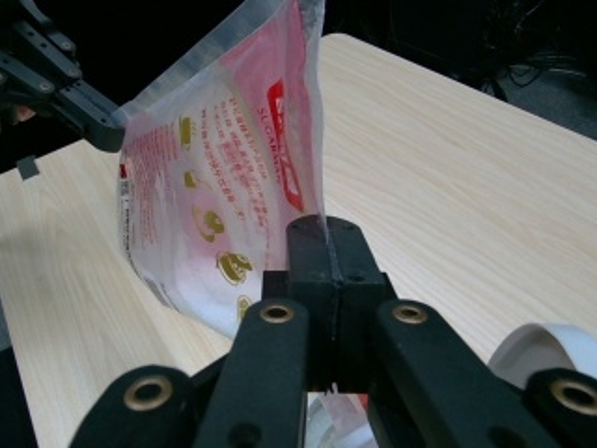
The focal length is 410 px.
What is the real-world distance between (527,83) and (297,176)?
186.3 cm

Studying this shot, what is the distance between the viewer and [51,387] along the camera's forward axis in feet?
1.015

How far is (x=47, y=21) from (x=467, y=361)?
0.297 m

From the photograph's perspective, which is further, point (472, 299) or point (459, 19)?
point (459, 19)

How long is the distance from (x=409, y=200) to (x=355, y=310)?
14.05 inches

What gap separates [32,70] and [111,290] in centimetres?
20.0

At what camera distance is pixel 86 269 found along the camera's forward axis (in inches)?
15.19

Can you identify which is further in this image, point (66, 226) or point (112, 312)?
point (66, 226)

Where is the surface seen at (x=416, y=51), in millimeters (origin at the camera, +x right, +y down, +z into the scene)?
(454, -665, 1569)

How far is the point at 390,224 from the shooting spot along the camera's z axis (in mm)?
398

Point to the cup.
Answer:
(558, 351)

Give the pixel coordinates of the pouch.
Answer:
[217, 187]

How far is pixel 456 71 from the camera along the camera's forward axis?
1.589 metres

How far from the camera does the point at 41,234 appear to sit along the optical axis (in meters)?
0.422

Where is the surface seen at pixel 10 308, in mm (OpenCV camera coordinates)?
(-265, 78, 361)

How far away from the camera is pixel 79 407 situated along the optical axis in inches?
11.73

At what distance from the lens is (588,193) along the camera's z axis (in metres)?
0.409

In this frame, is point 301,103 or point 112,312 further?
point 112,312

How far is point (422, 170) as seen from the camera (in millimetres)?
447
